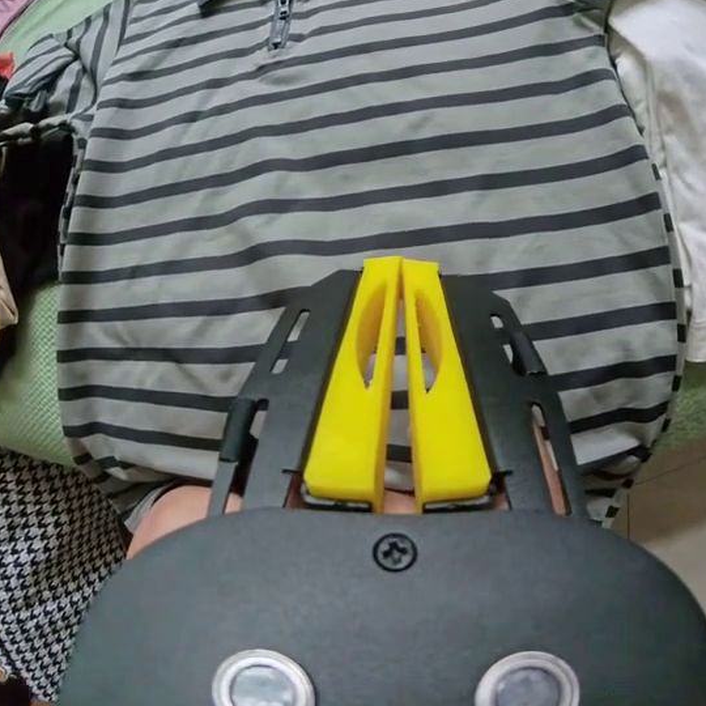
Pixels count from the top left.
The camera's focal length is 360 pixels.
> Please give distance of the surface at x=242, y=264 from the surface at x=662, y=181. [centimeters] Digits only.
30.8
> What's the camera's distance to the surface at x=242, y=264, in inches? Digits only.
10.4
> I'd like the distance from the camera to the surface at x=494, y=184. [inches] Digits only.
8.6
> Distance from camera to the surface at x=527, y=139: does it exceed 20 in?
No.
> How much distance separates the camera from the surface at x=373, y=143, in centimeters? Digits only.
24.2
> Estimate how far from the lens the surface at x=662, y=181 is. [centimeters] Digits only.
16.4
